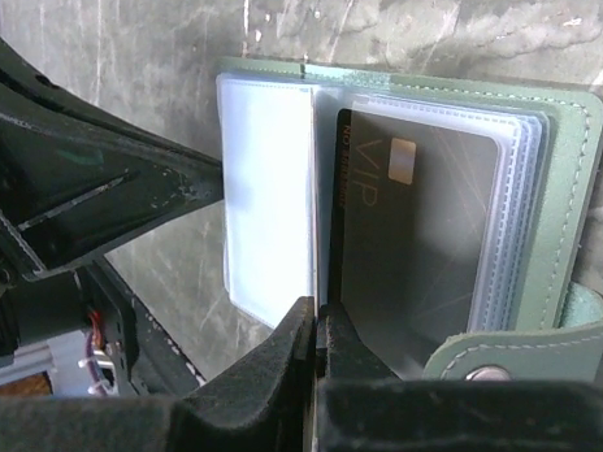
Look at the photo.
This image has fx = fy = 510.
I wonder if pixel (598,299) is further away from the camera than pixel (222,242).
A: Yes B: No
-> B
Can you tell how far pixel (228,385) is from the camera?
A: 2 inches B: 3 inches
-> B
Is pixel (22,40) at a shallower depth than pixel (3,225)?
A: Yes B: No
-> B
